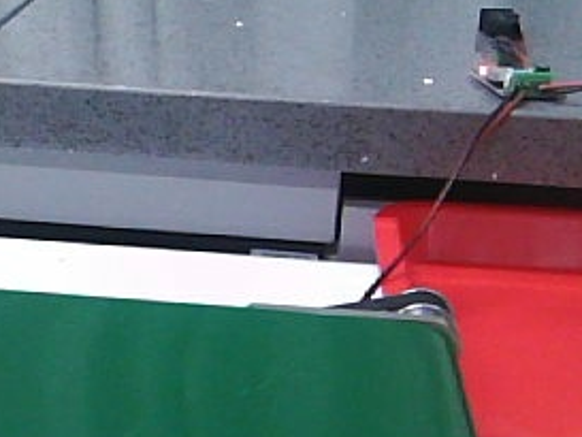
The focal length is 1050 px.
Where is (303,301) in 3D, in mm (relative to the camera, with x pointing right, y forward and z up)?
(7, 555, -44)

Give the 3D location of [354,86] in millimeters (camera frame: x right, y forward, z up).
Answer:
(35, 590, 73)

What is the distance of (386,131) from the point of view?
563 mm

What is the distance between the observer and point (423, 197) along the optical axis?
591 millimetres

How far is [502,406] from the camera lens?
18.74 inches

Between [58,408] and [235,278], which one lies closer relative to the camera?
[58,408]

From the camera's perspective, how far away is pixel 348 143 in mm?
567

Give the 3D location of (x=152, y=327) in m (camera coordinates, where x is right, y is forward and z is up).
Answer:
(-0.050, 0.375, -0.039)

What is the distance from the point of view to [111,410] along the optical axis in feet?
1.073

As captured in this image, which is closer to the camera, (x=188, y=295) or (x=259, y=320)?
(x=259, y=320)

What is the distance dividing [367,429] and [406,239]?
10.18 inches

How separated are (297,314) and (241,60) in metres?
0.270

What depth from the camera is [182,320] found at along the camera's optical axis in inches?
15.02

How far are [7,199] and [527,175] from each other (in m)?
0.288

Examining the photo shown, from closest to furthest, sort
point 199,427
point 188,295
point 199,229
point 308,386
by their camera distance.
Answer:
point 199,427
point 308,386
point 188,295
point 199,229

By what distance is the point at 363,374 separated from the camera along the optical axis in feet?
1.180

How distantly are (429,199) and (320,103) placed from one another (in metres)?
0.085

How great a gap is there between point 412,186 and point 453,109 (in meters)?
0.051

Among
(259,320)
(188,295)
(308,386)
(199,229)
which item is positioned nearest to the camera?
(308,386)

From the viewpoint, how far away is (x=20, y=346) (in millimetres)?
356

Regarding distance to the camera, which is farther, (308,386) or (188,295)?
(188,295)

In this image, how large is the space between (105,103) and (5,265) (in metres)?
0.105

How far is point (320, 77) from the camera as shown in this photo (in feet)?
1.980
